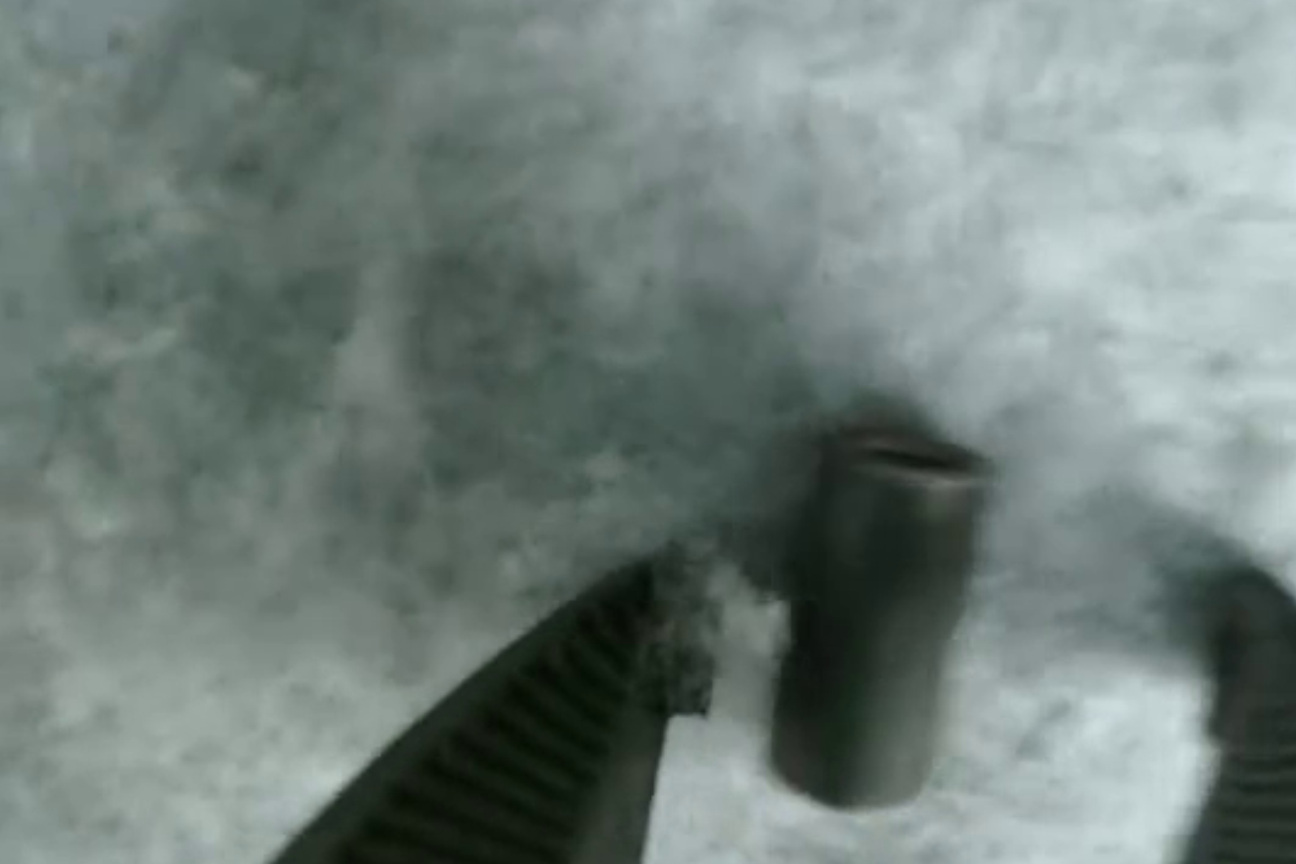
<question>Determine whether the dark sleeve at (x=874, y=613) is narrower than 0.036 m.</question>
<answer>Yes.</answer>
